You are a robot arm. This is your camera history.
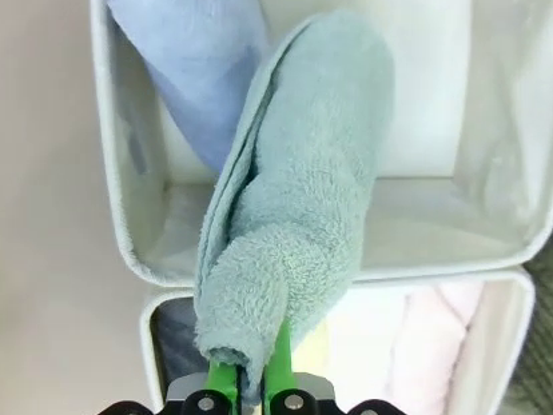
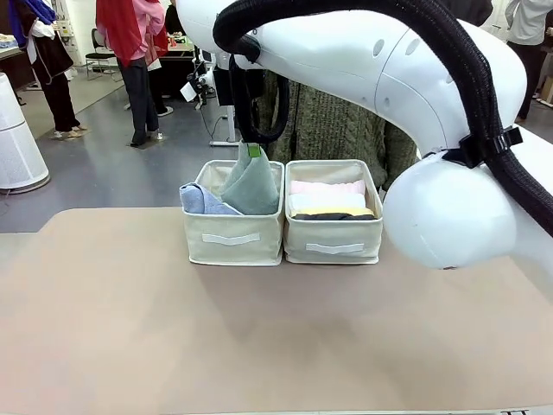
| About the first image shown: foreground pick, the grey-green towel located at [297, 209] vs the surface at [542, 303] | The grey-green towel located at [297, 209] |
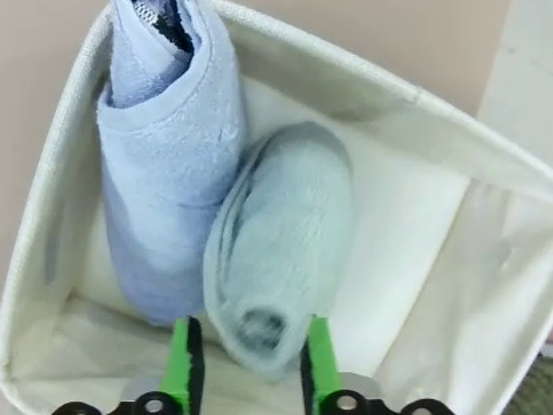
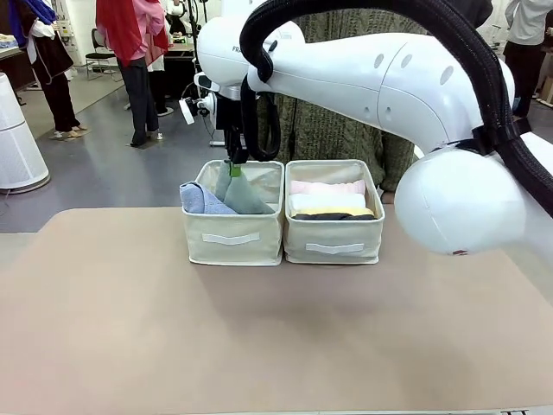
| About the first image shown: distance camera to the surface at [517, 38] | 30.1 centimetres |
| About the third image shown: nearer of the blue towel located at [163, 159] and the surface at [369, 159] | The blue towel located at [163, 159] |
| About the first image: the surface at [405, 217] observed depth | 35.6 centimetres |
